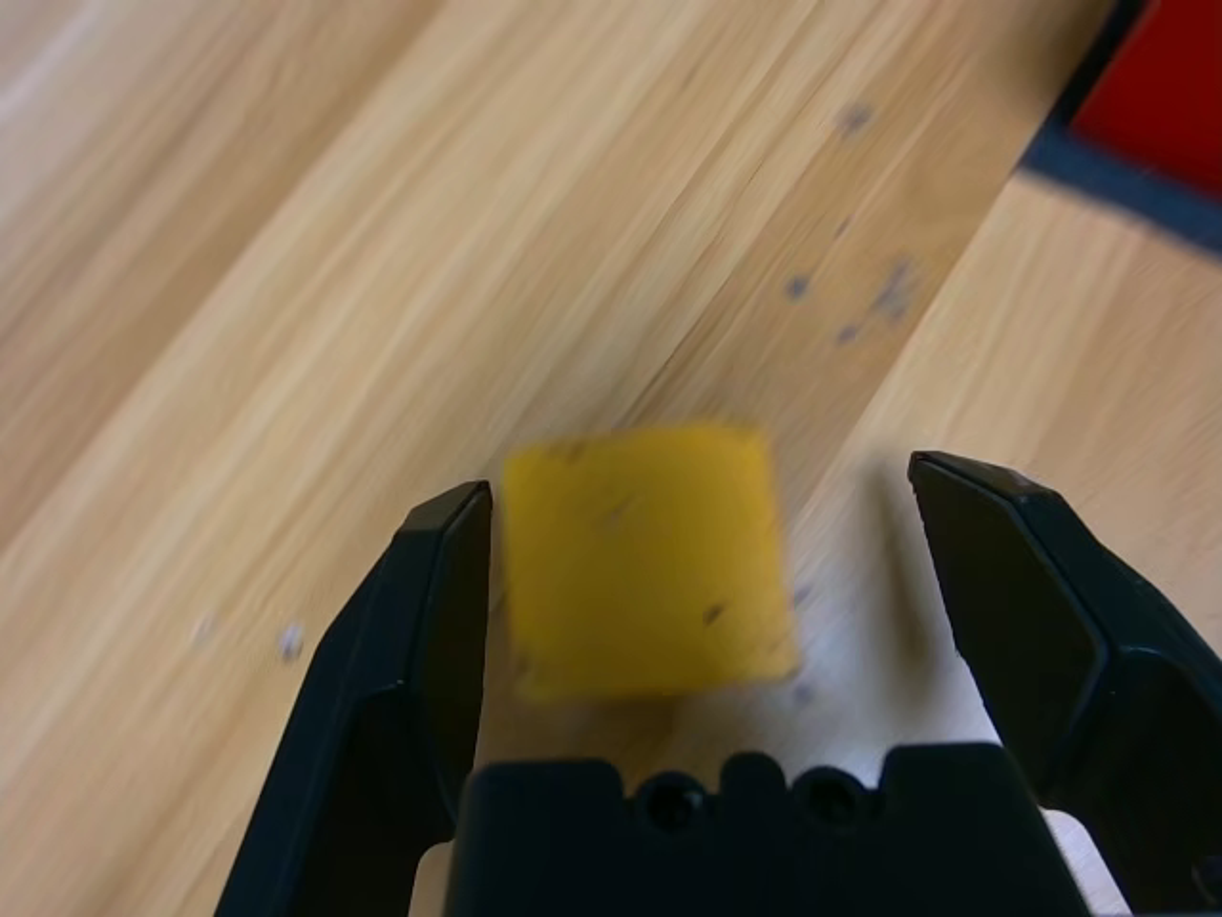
The yellow block — depth, in cm? Reply in plain English.
Answer: The depth is 13.8 cm.
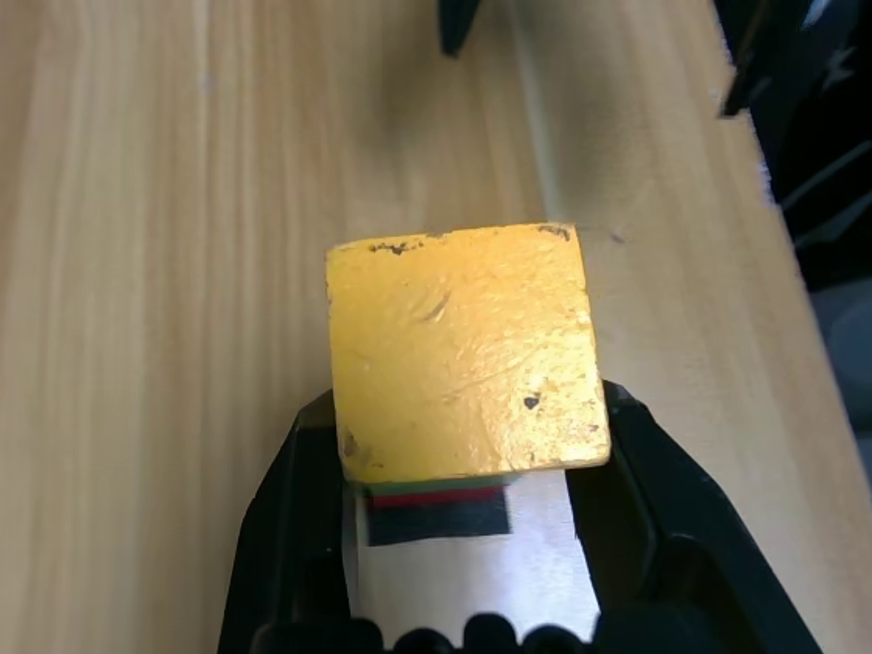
The yellow block — depth, in cm? Reply in plain English.
Answer: The depth is 9.6 cm.
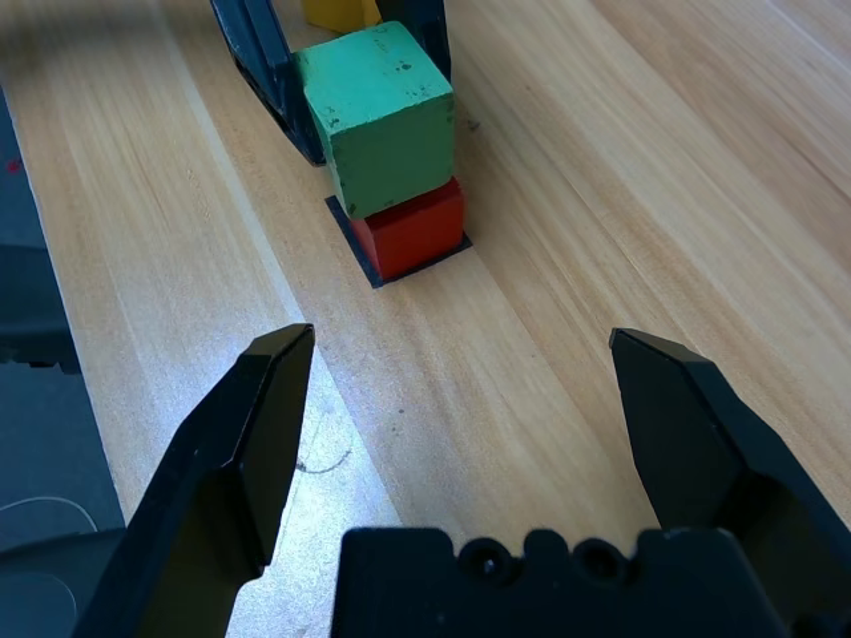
The red block @ (406, 235) — depth, in cm? Reply in plain English.
Answer: The depth is 20.9 cm.
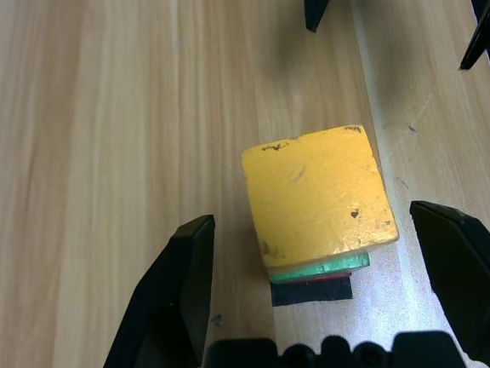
The yellow block — depth, in cm? Reply in plain English.
Answer: The depth is 12.0 cm.
